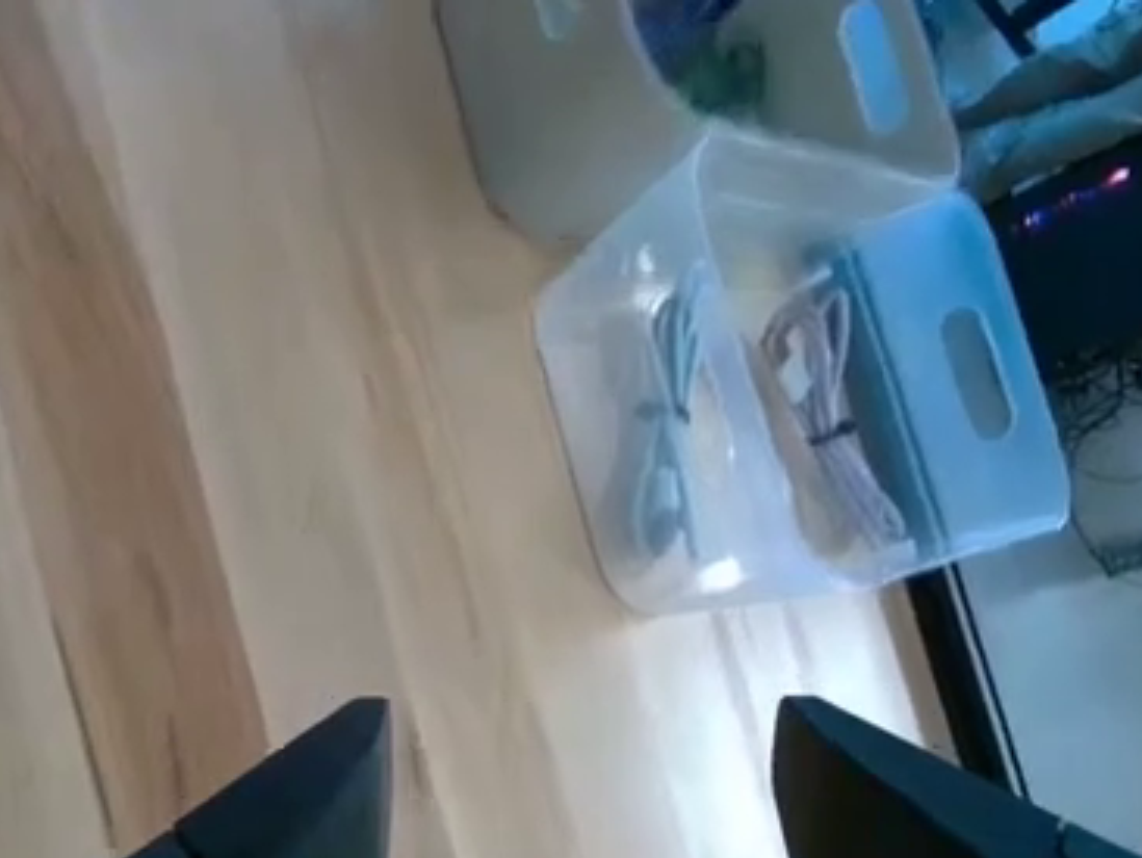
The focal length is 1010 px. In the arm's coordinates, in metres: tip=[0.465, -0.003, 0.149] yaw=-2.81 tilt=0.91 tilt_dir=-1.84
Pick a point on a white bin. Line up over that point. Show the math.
White bin: pixel (819, 472)
Spot straight below the gripper: (151, 833)
Offset right in the picture ≈ 0.253 m
Offset up in the picture ≈ 0.155 m
Picture right, in the arm's axes = (cos(yaw), sin(yaw)) = (cos(-2.81), sin(-2.81)) = (-0.946, -0.326)
Picture up, in the arm's axes = (-sin(yaw), cos(yaw)) = (0.326, -0.946)
Move = offset right * picture right + offset up * picture up = 0.253 * (-0.946, -0.326) + 0.155 * (0.326, -0.946) = (-0.189, -0.229) m
Goal = tip + move = (0.465, -0.003) + (-0.189, -0.229) = (0.276, -0.232) m
Length of the move = sqrt((-0.189)^2 + (-0.229)^2) = 0.297 m
Lined up to begin with (within 0.02 m)? 0.297 >= 0.02, so no
